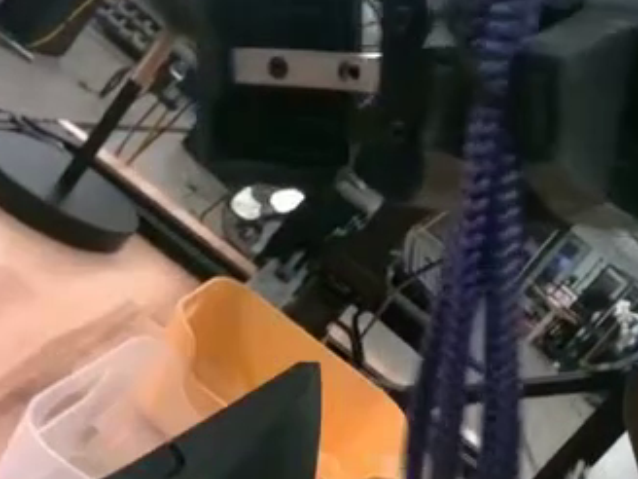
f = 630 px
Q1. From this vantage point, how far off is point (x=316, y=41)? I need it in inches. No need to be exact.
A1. Approximately 7 inches.

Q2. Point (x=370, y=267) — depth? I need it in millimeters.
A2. It's about 689 millimeters away.

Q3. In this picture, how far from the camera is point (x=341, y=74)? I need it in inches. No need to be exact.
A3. Maybe 7 inches.

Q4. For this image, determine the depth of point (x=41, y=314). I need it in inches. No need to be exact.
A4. I'd say 19 inches.

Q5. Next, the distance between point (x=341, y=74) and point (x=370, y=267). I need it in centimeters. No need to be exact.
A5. Just about 53 centimeters.

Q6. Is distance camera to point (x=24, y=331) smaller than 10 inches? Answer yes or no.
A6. No

